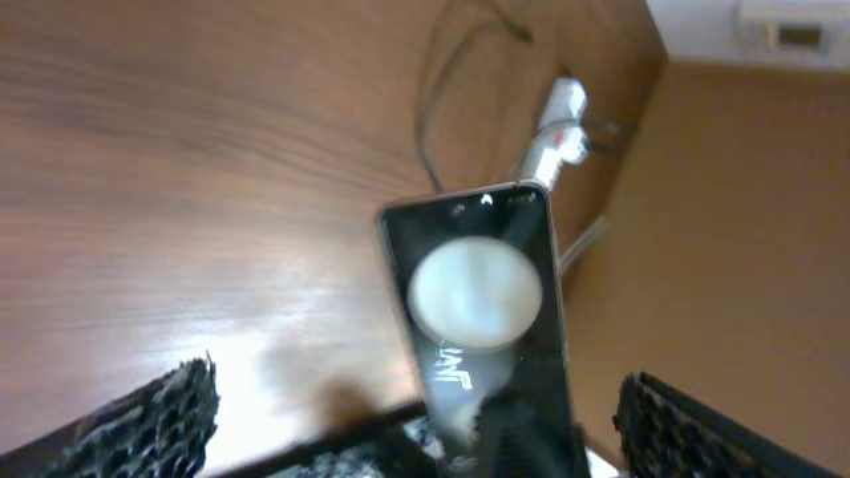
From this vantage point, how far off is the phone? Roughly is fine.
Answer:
about 9 inches
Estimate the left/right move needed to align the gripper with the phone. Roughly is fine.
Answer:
right: 2 inches
